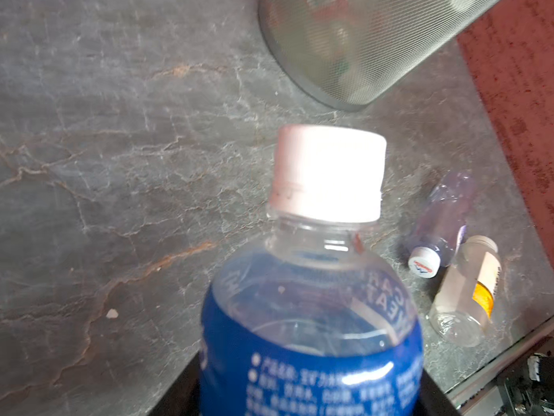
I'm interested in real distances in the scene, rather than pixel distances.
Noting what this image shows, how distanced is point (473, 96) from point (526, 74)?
0.443 ft

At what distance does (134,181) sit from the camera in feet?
0.747

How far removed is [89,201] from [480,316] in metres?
0.384

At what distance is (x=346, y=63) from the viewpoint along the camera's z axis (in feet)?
0.990

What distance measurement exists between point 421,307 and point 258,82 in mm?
324

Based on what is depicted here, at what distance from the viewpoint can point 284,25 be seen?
0.314m

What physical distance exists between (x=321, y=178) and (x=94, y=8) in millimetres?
309

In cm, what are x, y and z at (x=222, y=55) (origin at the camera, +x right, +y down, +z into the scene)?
(-6.0, -16.2, 30.7)

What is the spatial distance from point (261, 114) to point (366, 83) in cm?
13.9

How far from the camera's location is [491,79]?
2.169ft

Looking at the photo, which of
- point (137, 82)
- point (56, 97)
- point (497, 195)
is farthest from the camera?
point (497, 195)

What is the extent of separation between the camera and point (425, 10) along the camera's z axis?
0.236 meters

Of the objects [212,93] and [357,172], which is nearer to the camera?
[357,172]

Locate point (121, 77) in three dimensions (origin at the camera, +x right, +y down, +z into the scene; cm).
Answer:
(-13.6, -10.9, 25.0)

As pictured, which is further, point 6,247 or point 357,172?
point 6,247

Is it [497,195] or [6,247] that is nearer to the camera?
[6,247]

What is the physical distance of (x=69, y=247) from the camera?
7.76 inches

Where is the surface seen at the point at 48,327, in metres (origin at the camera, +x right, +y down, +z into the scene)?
(-0.140, 0.068, 0.181)

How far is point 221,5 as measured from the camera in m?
0.331

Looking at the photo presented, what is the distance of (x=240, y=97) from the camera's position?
0.300m

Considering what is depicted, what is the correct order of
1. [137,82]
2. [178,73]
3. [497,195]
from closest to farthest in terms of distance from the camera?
[137,82]
[178,73]
[497,195]

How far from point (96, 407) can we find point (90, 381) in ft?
0.049

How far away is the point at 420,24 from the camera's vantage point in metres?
0.247
